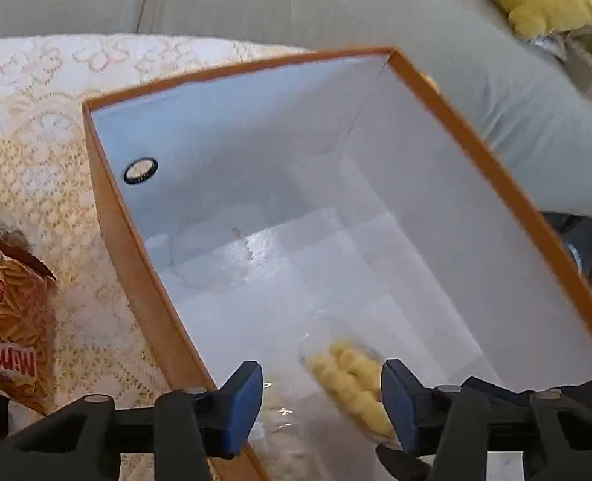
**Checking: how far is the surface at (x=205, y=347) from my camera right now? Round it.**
about 27 centimeters

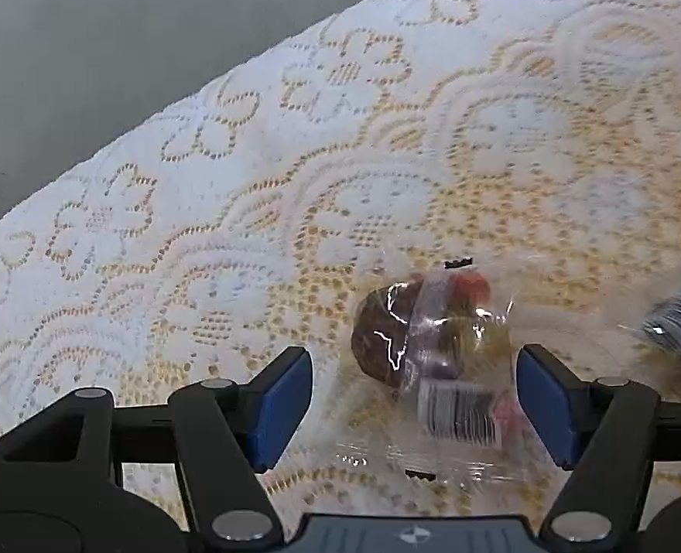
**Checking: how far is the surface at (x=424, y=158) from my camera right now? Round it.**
about 22 centimeters

